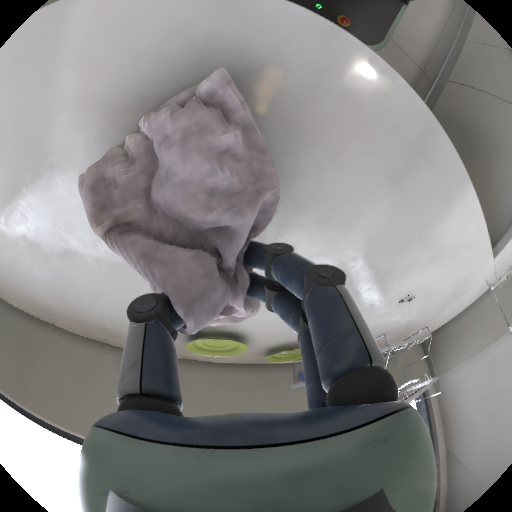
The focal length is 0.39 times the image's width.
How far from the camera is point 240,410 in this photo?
452 mm

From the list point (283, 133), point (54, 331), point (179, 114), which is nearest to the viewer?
point (179, 114)

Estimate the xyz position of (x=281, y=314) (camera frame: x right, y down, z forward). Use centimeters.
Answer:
(1.4, 3.1, 10.2)

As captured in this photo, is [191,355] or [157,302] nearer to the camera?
[157,302]

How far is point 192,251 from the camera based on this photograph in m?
0.09

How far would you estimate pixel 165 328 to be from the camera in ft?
0.23

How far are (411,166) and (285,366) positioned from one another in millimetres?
660

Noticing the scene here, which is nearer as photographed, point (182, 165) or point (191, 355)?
point (182, 165)

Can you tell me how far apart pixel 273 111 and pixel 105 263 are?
232 mm

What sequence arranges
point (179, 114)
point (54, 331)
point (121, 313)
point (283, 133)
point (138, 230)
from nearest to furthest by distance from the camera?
point (179, 114) → point (138, 230) → point (283, 133) → point (121, 313) → point (54, 331)

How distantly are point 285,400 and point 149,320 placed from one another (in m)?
0.64

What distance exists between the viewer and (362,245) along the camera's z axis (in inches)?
7.93

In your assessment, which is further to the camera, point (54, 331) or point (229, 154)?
point (54, 331)

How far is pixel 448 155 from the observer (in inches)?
4.45

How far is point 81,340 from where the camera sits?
1.268 ft

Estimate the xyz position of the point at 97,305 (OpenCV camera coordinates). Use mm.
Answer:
(-278, 87, 263)

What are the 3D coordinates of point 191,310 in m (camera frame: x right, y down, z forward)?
(-0.028, 0.023, 0.080)

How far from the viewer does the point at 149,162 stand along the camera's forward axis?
0.09 metres

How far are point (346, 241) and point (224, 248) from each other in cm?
15.1

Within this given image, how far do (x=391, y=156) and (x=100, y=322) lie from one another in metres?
0.54

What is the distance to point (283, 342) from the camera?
0.42 m

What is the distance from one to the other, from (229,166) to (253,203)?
1.9 cm

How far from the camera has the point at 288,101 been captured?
97 mm
